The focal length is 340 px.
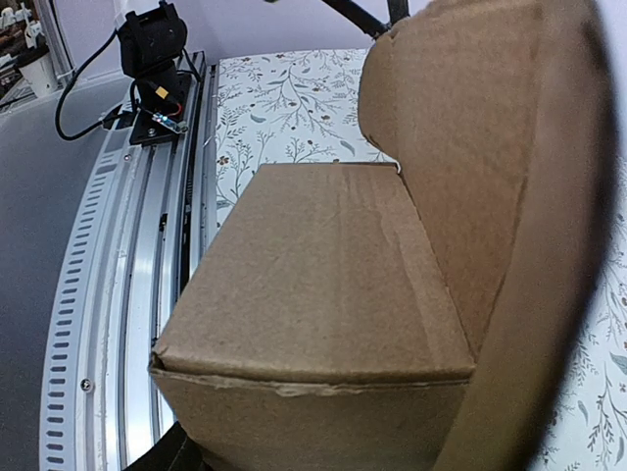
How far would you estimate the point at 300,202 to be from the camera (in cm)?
10.3

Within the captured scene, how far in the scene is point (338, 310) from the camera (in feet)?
0.204

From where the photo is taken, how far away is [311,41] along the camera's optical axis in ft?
1.958

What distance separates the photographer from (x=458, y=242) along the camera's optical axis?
0.213 ft

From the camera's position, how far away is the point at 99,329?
236 mm

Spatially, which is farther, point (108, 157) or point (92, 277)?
point (108, 157)

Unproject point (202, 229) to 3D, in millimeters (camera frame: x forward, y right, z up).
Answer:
(309, -108, 4)

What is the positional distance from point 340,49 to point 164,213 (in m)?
0.511

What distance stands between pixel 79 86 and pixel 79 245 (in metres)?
0.455

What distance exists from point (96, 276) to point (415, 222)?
29.4 cm

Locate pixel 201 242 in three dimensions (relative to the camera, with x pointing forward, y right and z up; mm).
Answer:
(300, -106, -9)

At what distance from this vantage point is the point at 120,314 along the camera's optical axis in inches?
9.72

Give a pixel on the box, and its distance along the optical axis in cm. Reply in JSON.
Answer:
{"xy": [313, 276], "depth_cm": 7.1}

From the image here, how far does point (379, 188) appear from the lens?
0.112 meters

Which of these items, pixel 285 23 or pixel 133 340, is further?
pixel 285 23

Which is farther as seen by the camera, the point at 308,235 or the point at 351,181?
the point at 351,181

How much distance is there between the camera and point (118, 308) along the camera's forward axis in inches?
9.84

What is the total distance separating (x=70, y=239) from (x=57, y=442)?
20.5cm
